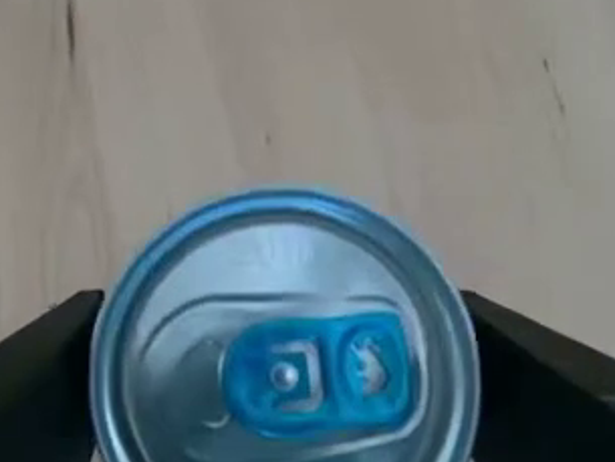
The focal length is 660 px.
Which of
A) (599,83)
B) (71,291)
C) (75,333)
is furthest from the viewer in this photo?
(599,83)

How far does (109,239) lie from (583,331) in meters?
0.161

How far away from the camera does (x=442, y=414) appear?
0.090 m

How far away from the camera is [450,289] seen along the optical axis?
9.4 cm

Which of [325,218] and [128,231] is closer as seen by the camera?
[325,218]

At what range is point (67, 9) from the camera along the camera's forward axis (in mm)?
227

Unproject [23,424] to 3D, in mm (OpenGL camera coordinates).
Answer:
(-31, -21, -68)

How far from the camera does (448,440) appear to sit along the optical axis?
0.088 meters

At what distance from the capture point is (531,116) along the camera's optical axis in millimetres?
240

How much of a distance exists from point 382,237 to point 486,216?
5.79 inches

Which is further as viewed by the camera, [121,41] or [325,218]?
[121,41]

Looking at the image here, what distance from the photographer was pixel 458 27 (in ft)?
0.794

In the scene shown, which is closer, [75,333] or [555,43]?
[75,333]

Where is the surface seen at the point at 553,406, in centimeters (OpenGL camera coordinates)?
(2.8, -2.0, -8.0)

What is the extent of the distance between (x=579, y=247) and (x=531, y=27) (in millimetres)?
80

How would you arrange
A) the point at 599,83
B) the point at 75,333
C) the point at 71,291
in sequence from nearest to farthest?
the point at 75,333
the point at 71,291
the point at 599,83

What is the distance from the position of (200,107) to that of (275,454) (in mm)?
162

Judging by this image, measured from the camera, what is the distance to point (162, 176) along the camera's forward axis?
22.2cm

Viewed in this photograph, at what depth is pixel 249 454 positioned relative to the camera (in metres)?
0.085

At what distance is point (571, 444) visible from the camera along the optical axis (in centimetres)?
7.6

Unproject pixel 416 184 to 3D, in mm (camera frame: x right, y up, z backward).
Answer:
(36, 16, -231)

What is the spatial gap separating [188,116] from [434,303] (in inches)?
6.05

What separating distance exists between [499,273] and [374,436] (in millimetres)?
153
